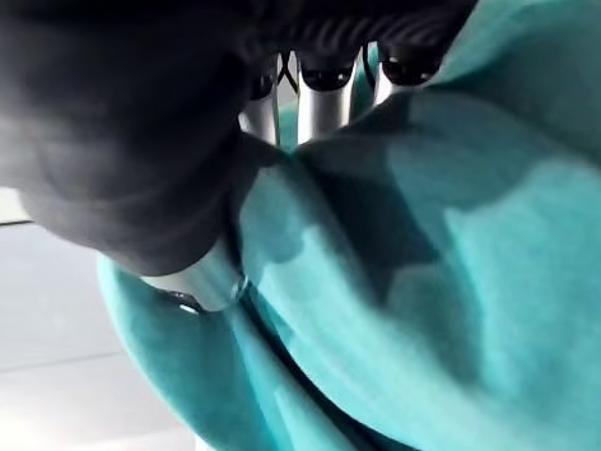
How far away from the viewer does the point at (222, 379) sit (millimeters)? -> 104
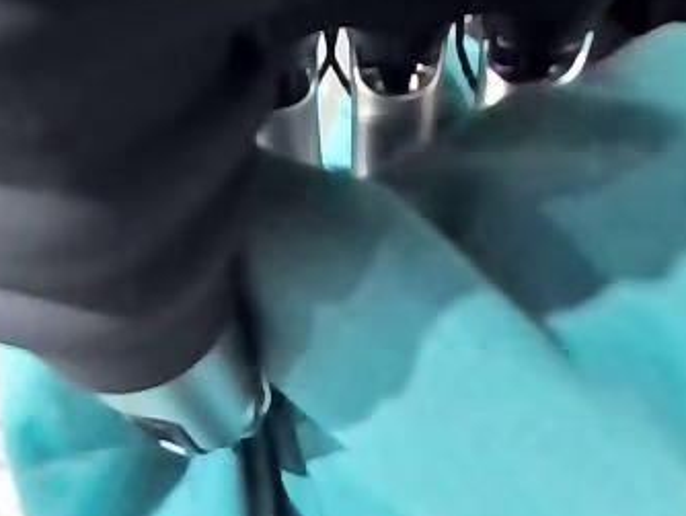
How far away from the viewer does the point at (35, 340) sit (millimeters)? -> 71
